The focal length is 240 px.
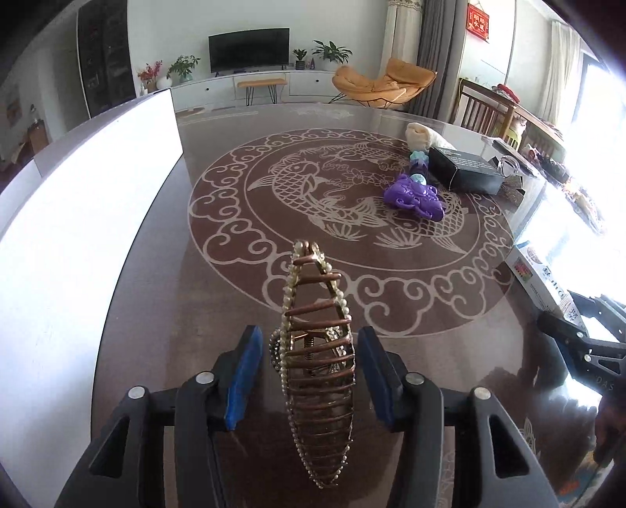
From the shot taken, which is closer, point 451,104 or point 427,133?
point 427,133

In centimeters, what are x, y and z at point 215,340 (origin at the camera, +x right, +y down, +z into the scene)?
(-5.2, 3.9, 12.7)

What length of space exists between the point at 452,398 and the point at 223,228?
18.5 centimetres

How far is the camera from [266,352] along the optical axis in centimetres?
12.5

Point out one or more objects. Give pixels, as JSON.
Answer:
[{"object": "white panel", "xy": [70, 219]}]

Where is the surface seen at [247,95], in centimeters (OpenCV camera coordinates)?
(-64.7, -191.0, 204.9)

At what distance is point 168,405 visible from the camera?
0.063m

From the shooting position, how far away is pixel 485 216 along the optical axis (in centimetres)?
21.9

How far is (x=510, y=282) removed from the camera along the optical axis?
161 millimetres

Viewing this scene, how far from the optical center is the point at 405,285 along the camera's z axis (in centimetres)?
15.6

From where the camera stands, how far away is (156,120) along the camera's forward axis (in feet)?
0.612

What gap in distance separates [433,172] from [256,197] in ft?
0.725

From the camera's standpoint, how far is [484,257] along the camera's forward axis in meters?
0.178

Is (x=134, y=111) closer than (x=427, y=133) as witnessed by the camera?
Yes

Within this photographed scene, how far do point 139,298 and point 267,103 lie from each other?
2758mm

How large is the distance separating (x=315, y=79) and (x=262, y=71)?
58.1 centimetres

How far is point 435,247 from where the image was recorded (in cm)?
18.1

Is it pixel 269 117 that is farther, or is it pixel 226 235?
pixel 269 117
